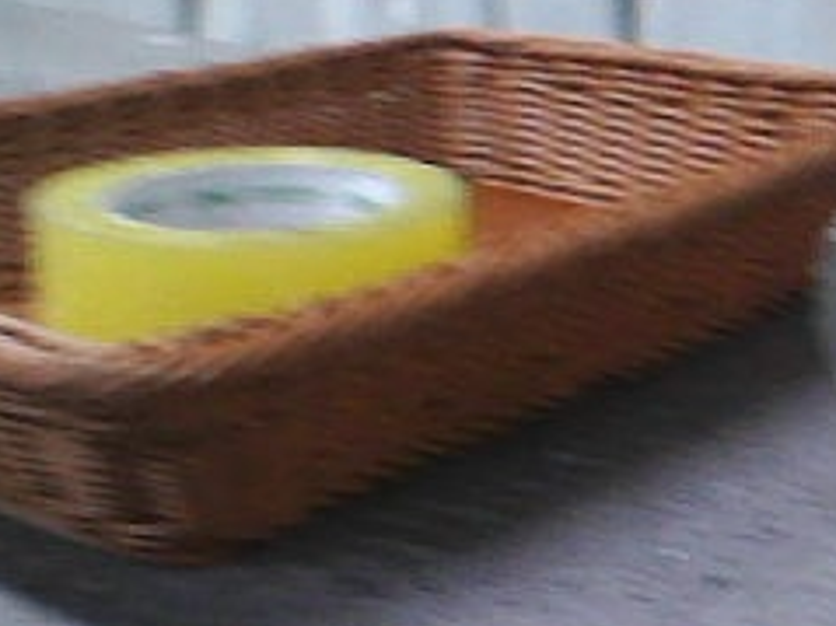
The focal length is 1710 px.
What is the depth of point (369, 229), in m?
0.42
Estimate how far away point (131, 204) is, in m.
0.46
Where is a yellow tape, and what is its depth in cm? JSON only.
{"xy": [152, 243], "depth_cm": 41.0}
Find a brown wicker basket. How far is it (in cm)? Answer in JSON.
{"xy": [145, 431], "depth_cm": 34.7}
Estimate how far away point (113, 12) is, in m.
1.10
